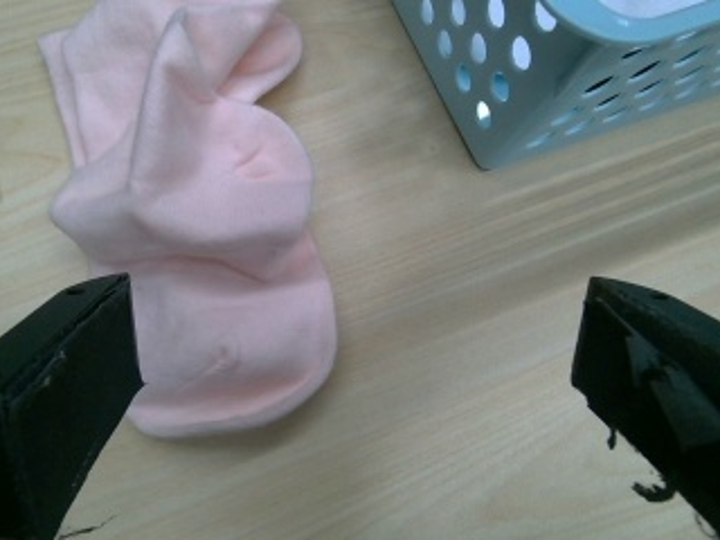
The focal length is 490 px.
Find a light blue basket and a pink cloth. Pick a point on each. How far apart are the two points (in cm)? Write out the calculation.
Light blue basket: pixel (550, 70), depth ≈ 12.7 cm
Pink cloth: pixel (183, 201), depth ≈ 14.2 cm
Offset across the image ≈ 10.5 cm
Depth offset = 14.2 - 12.7 = 1.5 cm
Total distance = √(offset across the image² + depth offset²) = √(10.5² + 1.5²) = 10.6 cm
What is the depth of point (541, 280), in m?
0.176
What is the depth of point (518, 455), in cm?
16.0
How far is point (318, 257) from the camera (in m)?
0.162
